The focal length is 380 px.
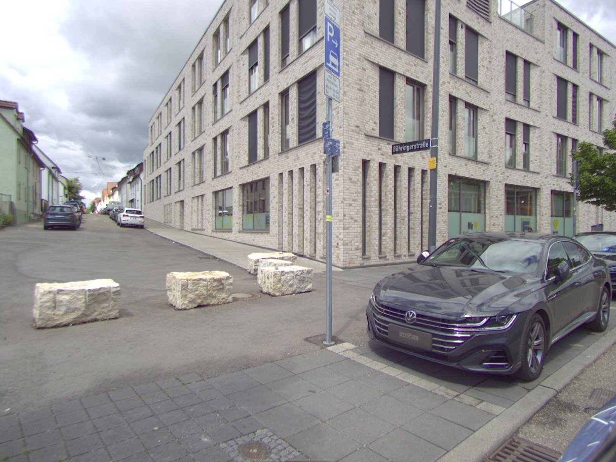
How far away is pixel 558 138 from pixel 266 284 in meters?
23.2

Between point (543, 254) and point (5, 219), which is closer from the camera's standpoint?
point (543, 254)

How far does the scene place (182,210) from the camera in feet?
110

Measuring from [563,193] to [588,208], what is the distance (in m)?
2.41

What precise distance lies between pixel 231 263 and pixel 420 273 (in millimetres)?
8094

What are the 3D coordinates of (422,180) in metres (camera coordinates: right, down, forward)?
(4.54, -1.93, 15.24)

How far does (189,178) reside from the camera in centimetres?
2994

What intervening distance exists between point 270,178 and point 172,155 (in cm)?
2202

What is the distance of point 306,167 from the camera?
14453mm

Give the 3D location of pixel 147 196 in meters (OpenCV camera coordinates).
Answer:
(-21.22, -4.43, 49.70)

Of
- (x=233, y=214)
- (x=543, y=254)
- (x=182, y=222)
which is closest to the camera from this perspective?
(x=543, y=254)

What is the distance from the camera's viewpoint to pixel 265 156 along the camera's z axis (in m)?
17.6

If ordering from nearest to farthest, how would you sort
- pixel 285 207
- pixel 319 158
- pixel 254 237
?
pixel 319 158
pixel 285 207
pixel 254 237

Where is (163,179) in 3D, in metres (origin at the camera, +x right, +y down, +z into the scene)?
(-15.29, -5.23, 39.70)

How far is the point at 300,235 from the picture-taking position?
15037 mm

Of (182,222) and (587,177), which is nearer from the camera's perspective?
(587,177)

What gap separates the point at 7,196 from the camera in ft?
85.0

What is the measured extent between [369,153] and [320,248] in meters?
3.63

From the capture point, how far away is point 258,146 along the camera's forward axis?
60.4ft

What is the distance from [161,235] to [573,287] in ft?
74.8

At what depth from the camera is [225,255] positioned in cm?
1345

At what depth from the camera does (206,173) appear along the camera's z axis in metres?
25.8

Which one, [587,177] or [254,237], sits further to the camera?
[254,237]
